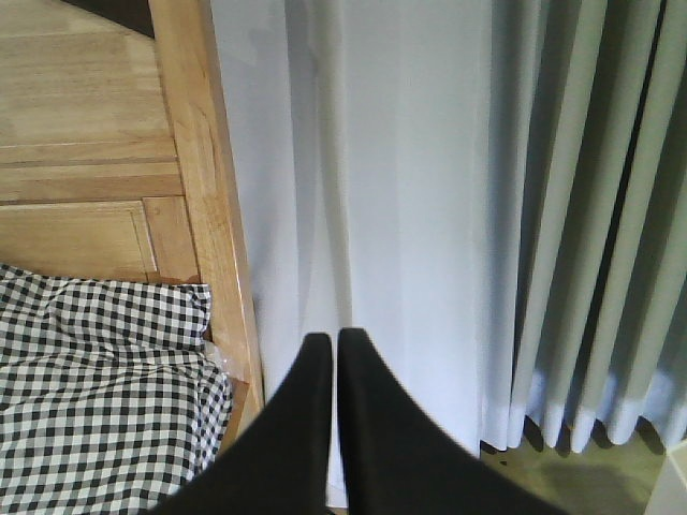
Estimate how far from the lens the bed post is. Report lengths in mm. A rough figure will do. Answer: 778
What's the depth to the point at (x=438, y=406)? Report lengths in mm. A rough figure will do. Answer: 993
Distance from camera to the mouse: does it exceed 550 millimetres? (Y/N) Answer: can't see any mouse
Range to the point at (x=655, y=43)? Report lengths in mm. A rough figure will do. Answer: 842
